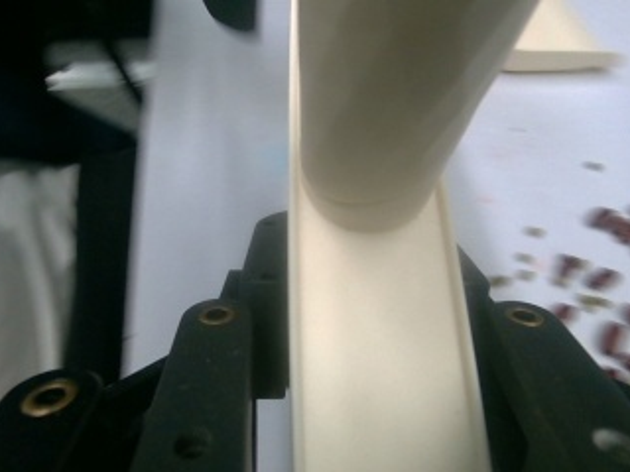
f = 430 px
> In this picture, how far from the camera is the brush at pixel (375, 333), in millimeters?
It's roughly 74 mm from the lens.
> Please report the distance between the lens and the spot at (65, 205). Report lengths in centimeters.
It's about 26.1 cm away.
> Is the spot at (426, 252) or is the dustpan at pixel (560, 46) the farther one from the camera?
The dustpan at pixel (560, 46) is further.
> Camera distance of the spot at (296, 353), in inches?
Looks like 2.8 in.
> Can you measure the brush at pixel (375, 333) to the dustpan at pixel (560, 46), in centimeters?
My estimate is 32.1 cm.
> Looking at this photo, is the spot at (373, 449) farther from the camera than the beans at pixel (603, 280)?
no
